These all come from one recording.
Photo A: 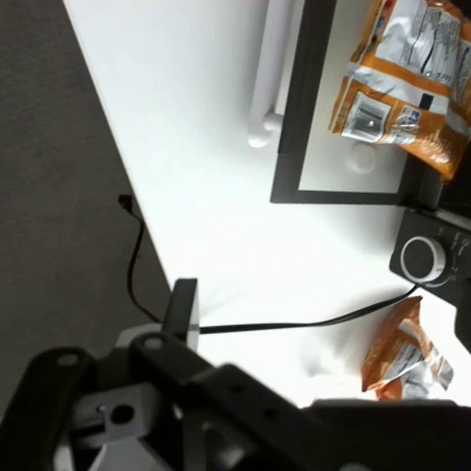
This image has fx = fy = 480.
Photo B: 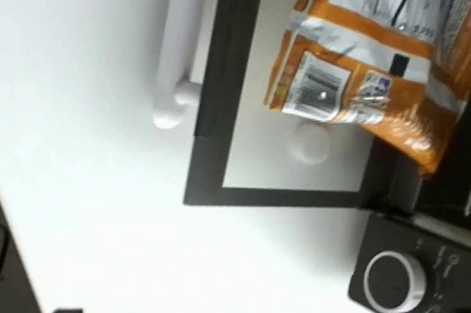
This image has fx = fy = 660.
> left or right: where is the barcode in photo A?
right
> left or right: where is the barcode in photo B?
right
